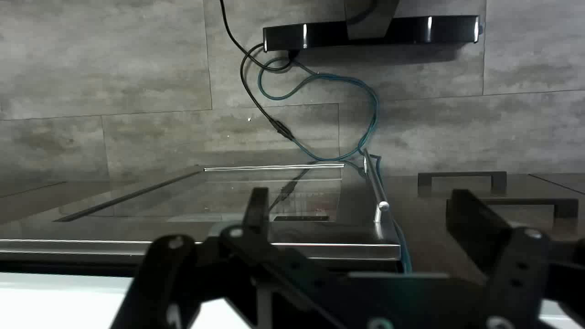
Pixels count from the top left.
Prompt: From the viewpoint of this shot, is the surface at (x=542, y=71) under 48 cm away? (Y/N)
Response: N

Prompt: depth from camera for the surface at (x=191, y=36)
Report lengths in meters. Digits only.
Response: 1.241

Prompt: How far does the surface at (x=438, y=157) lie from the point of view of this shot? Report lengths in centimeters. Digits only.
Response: 115.0

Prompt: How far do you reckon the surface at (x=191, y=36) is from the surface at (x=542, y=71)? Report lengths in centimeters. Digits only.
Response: 119.5

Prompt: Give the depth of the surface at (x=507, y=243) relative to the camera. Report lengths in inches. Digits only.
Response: 4.3

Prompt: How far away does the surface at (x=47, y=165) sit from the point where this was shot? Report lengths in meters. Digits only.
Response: 1.451

